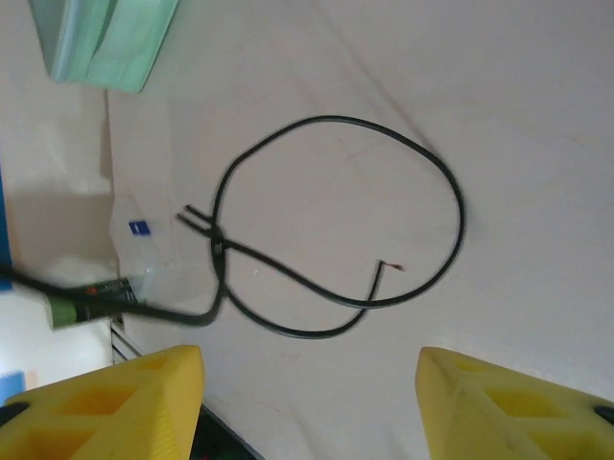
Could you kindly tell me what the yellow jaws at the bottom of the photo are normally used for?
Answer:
Gripping and picking up objects
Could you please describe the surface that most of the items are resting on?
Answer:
A plain, pale, flat surface
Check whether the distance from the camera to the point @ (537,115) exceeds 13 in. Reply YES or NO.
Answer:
NO
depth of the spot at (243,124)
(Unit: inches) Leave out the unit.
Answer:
11.8
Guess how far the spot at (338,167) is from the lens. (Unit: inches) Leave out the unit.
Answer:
9.1
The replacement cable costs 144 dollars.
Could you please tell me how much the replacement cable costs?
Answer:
144 dollars
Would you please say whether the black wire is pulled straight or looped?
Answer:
Looped
